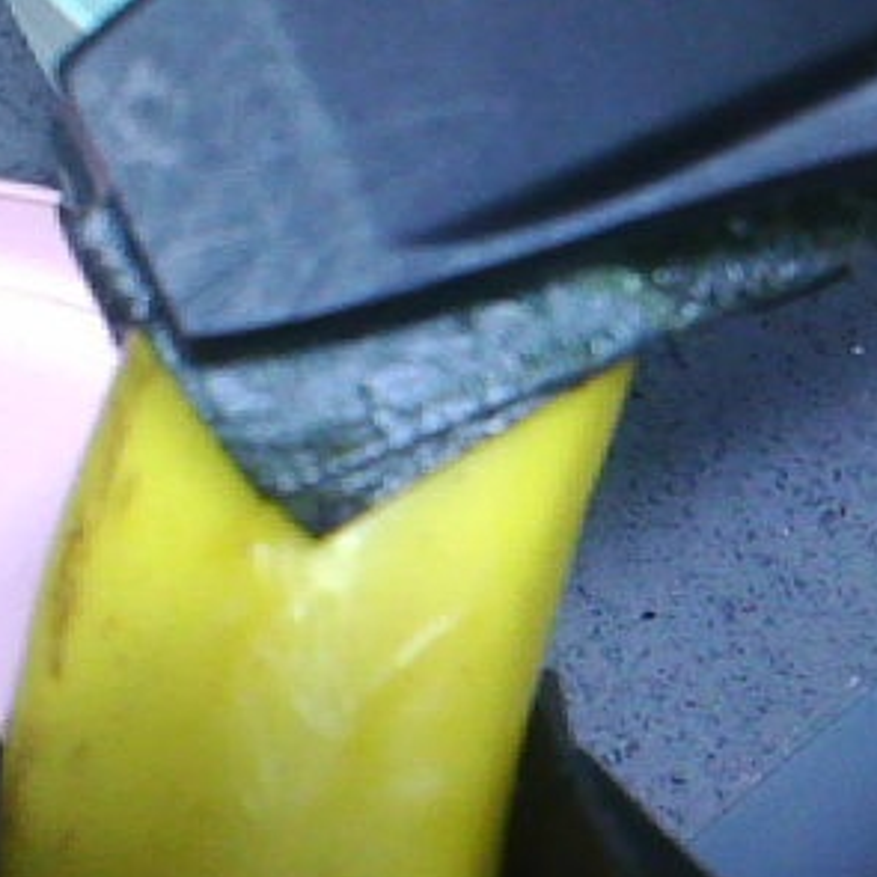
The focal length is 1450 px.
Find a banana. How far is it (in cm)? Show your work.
Location: (266, 732)
Endpoints: (5, 769), (495, 865)
Size in the image = √((495 - 5)² + (865 - 769)²) = 499 px
True size ≈ 3.7 cm
Distance = focal length · true size / size in the image = 1450 · 3.7 / 499 = 10.8 cm
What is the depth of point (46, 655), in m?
0.107
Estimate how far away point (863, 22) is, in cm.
8.9
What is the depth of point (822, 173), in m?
0.090
